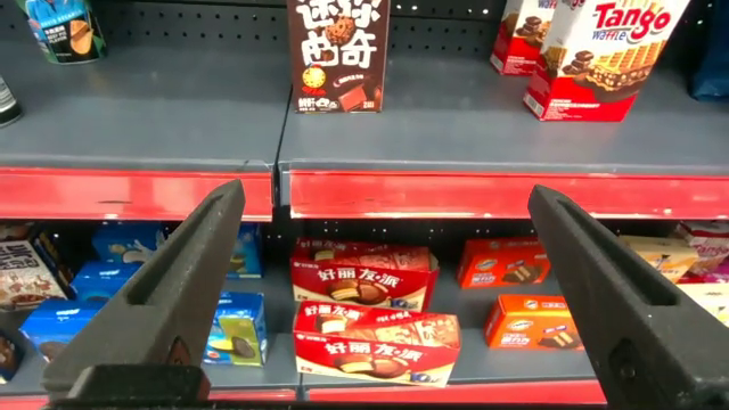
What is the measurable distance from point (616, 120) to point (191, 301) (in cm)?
45.4

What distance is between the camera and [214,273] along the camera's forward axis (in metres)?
0.098

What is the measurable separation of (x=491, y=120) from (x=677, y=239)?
0.525m

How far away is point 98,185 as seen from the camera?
0.931ft

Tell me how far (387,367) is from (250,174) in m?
0.377

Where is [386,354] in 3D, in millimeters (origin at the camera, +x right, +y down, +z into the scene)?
(33, 212, 514)

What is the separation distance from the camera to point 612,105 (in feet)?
1.260

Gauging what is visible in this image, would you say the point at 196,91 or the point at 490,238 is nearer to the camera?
the point at 196,91

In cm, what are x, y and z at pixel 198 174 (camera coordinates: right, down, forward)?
(-12.7, -2.1, 28.6)

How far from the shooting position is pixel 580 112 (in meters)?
0.386

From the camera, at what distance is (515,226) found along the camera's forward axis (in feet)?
2.336

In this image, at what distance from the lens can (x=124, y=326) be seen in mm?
70

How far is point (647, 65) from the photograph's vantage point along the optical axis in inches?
14.15

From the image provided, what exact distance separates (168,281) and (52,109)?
1.241 ft

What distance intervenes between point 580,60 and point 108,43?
0.559 meters

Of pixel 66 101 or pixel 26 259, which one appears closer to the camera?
pixel 66 101

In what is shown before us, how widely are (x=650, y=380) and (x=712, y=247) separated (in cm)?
85.2

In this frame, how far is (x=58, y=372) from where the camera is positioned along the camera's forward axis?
0.201ft

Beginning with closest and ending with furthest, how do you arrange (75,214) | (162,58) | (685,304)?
(685,304), (75,214), (162,58)

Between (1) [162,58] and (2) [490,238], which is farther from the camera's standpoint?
(2) [490,238]

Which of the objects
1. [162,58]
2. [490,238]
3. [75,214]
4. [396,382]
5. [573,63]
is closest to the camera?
[75,214]

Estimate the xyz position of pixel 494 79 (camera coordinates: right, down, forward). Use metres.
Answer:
(0.164, -0.154, 0.463)

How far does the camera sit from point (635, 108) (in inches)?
16.72
